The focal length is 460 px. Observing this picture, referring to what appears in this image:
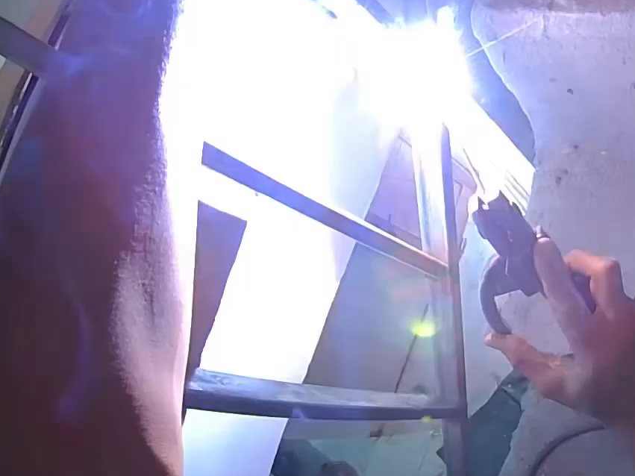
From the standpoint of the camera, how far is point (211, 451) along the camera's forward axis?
59.3cm

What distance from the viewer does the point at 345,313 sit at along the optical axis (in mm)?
601

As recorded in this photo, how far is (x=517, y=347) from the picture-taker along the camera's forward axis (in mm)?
323

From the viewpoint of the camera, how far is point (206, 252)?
0.284 meters

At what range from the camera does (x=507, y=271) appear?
0.289m

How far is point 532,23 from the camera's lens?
30.9cm

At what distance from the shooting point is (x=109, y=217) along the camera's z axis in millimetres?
129

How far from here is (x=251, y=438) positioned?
23.63 inches

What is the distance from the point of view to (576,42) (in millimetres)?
297
